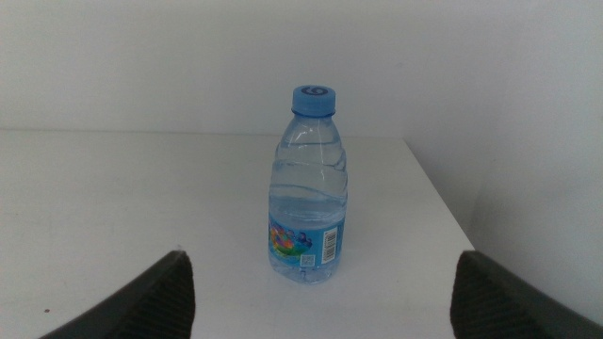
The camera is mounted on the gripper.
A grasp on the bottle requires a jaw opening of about 2.4 inches.
